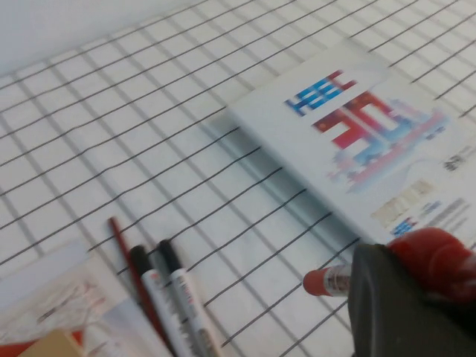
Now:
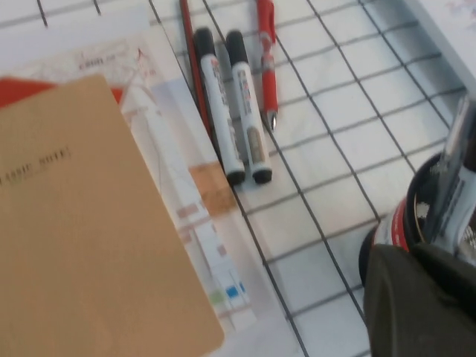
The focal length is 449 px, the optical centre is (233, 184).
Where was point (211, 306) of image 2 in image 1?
out of view
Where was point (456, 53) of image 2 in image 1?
[345, 214]
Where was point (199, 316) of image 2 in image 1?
out of view
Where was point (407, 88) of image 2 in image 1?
[317, 248]
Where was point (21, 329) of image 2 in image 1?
out of view
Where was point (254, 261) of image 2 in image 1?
out of view
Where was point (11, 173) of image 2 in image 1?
out of view
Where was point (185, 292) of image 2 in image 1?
out of view
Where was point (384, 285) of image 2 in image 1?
on the gripper
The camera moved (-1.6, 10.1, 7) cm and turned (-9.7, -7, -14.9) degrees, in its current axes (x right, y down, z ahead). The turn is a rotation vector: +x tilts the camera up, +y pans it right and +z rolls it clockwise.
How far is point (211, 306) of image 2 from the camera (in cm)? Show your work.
Match in image 1: out of view, so can't triangulate
Depth ≈ 27.5 cm
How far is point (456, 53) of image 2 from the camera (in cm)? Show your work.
Match in image 1: (345, 214)
Lens distortion: small
Corrected for the turn = (345, 214) rotated by (9.7, 7, 14.9) degrees = (402, 174)
Parallax in y = 174 - 53 = 121 px
Pixels from centre = 174 - 184 = -10 px
Depth = (focal length * move down - pixels from centre * move ahead) / parallax = (449 * 10.1 - (-10) * 7) / 121 = (4534.9 - (-70)) / 121 = 4604.9 / 121 = 38.1 cm
